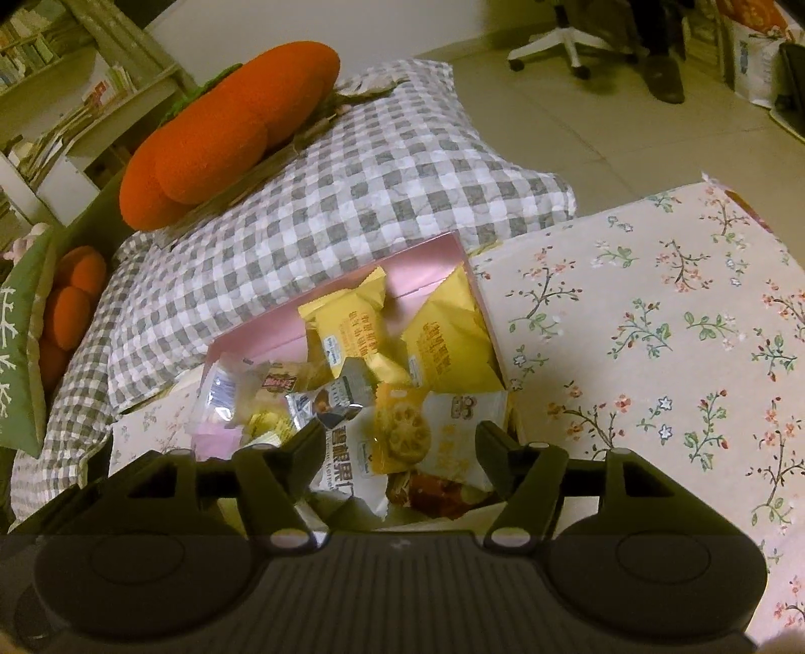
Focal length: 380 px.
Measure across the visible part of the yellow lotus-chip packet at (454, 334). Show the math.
True size ≈ 5.2 cm
Edge pixels: (406, 347), (485, 326)
Size in pixels = sqrt((485 - 406)^2 + (347 - 326)^2) = 82 px
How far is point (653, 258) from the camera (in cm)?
23.8
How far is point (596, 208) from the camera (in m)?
0.715
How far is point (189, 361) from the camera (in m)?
0.385
